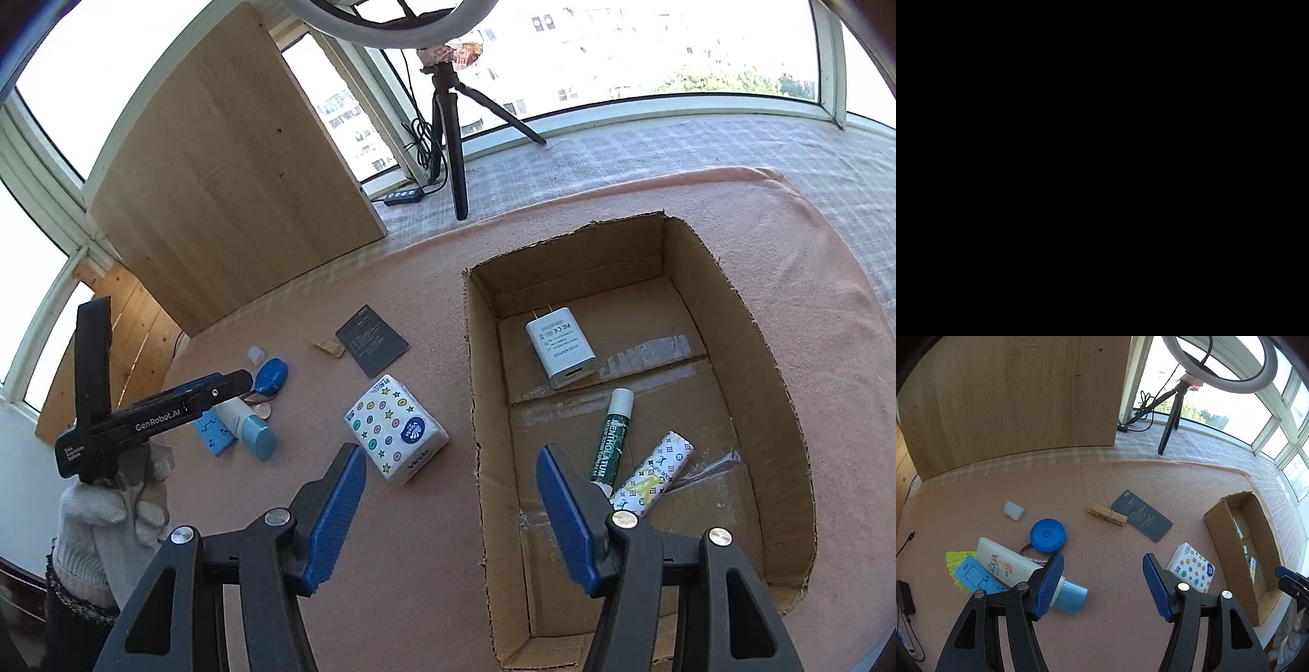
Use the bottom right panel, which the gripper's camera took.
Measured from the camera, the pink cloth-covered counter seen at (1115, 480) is 271 mm away.
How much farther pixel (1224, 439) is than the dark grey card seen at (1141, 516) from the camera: 258 mm.
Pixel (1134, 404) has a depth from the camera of 337 mm.
